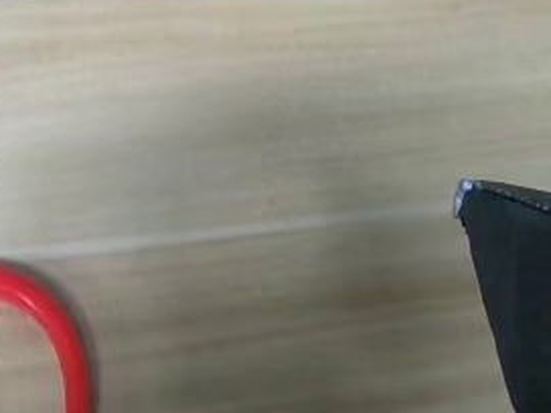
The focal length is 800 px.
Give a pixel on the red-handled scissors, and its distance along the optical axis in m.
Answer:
(15,361), 0.189 m

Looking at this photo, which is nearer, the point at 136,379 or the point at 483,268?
the point at 483,268

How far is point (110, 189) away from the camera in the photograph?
0.216 m

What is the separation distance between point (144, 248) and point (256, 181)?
3.7 centimetres

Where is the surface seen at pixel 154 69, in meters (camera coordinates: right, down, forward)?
(-0.037, -0.041, 0.239)

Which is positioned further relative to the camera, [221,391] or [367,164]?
[367,164]

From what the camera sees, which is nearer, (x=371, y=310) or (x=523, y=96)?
(x=371, y=310)

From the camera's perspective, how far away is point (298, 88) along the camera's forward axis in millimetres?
243

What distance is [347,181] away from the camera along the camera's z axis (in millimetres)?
229

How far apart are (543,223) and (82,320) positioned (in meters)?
0.130

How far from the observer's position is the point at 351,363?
20.2cm

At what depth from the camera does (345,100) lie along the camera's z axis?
24.3cm

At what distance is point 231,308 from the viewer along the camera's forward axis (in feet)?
0.671

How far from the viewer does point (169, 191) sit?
219 mm

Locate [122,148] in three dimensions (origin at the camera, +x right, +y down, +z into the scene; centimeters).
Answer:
(-4.3, -1.6, 22.4)

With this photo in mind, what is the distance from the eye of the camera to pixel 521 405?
0.323ft

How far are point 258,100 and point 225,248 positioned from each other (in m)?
0.050
